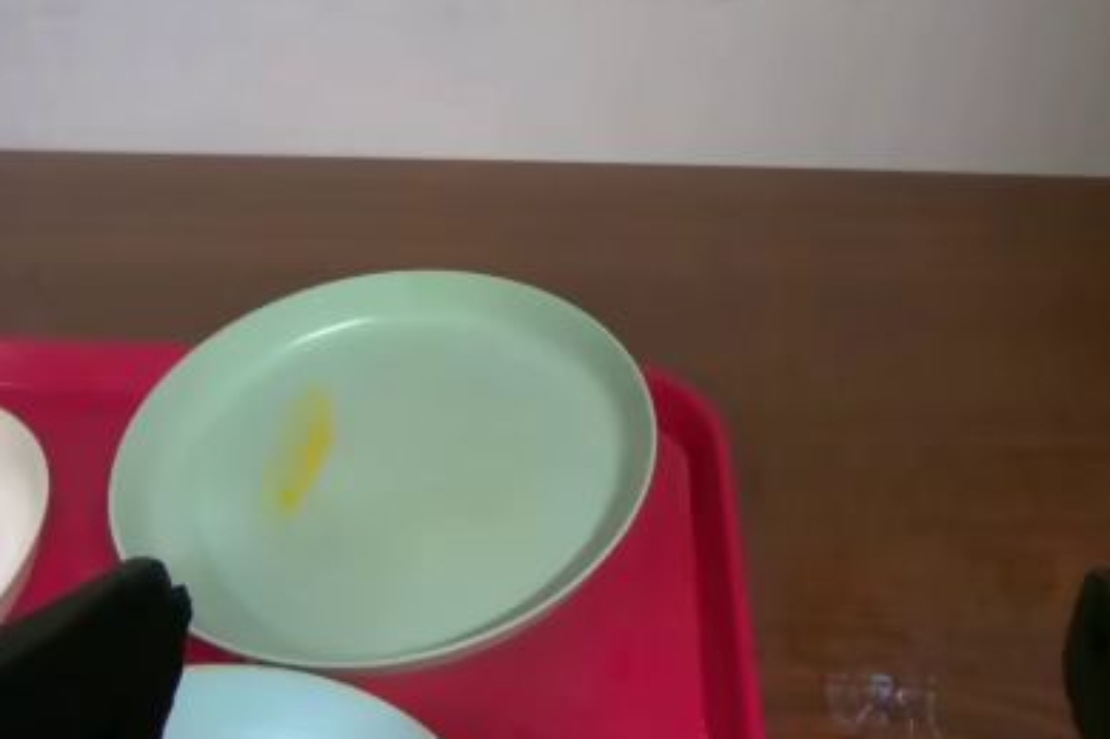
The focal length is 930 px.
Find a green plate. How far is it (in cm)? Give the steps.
Pixel: (466, 512)
Opposite edges: (115, 470), (652, 470)
Apparent size = 652 - 115 = 537 px
True size ≈ 18.5 cm
Depth = focal length * true size / apparent size = 930 * 18.5 / 537 = 32.0 cm
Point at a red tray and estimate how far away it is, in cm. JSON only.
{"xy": [612, 700], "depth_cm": 27.0}
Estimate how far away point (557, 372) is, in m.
0.381
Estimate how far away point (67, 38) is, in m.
0.579
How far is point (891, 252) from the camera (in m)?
0.529
